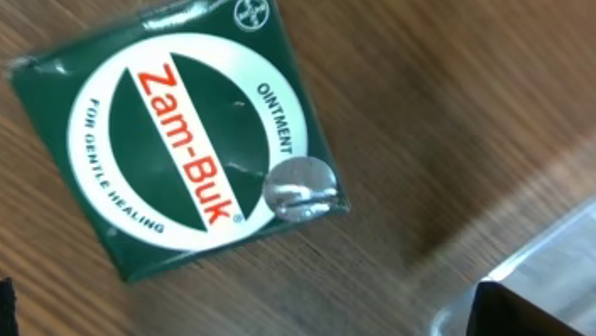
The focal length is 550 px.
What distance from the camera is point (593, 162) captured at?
17.6 cm

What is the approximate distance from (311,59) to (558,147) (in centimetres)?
8.1

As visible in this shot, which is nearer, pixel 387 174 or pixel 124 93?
pixel 124 93

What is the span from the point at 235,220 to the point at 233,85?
0.036 m

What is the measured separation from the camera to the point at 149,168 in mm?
130

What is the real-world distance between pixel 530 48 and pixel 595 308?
0.254ft

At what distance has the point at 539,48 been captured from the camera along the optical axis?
0.520 ft

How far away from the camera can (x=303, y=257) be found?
0.176 m

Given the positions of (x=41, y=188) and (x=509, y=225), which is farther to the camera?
(x=509, y=225)

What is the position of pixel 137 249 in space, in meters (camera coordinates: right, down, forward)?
(-0.041, 0.021, 0.140)

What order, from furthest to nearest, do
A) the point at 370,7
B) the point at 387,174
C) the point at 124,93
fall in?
1. the point at 387,174
2. the point at 370,7
3. the point at 124,93

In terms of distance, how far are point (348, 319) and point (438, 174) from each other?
0.188 ft

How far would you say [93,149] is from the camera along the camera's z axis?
0.412 feet

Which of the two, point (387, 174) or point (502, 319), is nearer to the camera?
point (502, 319)

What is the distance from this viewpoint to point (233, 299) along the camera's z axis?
17.9 cm

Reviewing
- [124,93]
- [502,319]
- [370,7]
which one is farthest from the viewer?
[370,7]

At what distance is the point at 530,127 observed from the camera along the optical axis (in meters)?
0.168

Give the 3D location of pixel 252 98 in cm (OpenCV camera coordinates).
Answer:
(-1.1, -1.6, 12.6)

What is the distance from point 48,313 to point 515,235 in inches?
5.94

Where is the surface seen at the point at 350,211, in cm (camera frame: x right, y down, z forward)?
(1.5, 1.3, 17.2)

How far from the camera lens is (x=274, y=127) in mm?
130

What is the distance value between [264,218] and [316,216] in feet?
0.100

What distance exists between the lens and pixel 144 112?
0.123 m
